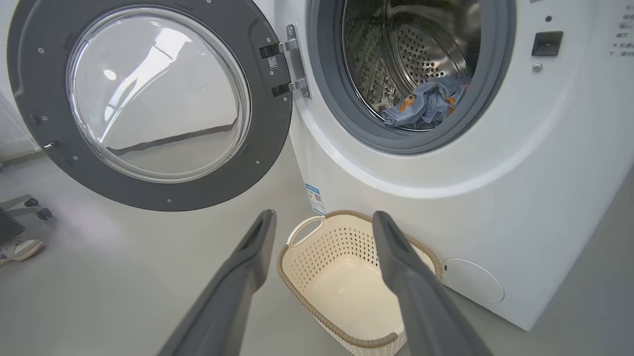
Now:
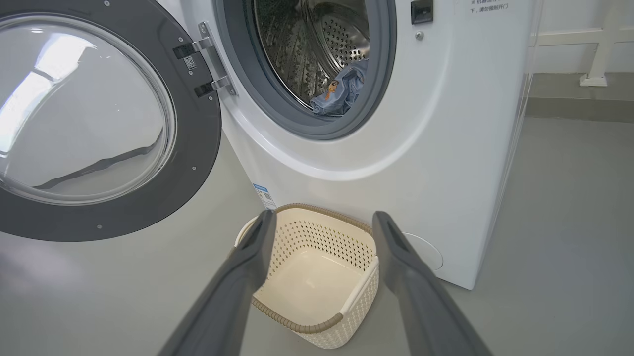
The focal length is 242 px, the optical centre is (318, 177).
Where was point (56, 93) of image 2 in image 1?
[154, 82]
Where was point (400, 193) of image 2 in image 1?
[474, 221]
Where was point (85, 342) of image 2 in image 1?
[136, 307]
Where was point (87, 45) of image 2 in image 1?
[186, 40]
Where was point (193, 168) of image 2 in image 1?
[256, 162]
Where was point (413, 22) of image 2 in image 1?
[533, 54]
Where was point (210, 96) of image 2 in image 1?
[285, 96]
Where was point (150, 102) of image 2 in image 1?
[232, 97]
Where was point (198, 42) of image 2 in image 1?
[284, 44]
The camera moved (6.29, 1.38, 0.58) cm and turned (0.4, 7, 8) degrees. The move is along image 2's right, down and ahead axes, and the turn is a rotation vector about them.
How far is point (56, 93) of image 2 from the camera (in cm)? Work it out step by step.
Same point in image 1: (154, 82)
Lens distortion: too large to triangulate
Estimated depth: about 33.1 cm
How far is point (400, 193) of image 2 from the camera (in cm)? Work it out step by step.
Same point in image 1: (474, 221)
Lens distortion: small
Without the rotation = (474, 221) rotated by (-0.4, -7, -8) degrees = (439, 201)
Shift in x = 439 - 400 = 39 px
Pixels from centre = 439 - 318 = 121 px
Depth = (focal length * move right - pixels from centre * move ahead) / shift = (242 * 6.29 - 121 * 0.58) / 39 = (1522.18 - 70.18) / 39 = 1452 / 39 = 37.2 cm
